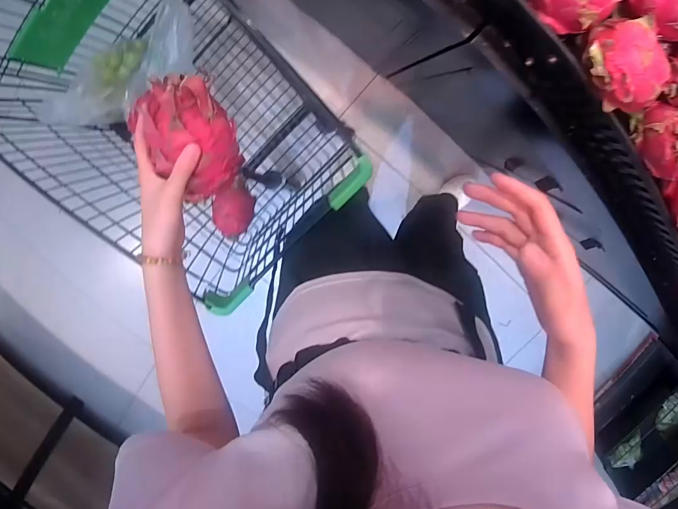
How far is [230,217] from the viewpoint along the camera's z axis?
757mm

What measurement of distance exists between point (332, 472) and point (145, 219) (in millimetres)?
298

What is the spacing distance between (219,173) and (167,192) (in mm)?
54

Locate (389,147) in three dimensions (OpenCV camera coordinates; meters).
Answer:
(0.156, -0.330, 1.179)

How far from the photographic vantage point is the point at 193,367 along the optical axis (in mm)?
362

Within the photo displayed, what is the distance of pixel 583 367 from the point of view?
0.889ft

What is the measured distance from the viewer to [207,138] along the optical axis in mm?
339

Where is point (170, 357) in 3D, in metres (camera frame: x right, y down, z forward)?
(-0.169, 0.102, 0.359)

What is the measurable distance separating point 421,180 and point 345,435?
1.13 m

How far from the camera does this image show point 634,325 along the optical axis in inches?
50.02

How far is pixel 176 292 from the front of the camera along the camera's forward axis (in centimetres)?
36.7

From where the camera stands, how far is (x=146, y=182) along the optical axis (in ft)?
1.16

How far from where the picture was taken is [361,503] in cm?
15.7

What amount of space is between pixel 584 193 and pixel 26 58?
3.442 ft

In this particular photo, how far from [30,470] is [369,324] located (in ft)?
5.56

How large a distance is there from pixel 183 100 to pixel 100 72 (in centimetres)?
54.3

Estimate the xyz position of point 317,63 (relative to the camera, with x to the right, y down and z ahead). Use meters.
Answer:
(-0.063, -0.555, 1.051)

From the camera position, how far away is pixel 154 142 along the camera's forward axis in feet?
1.13
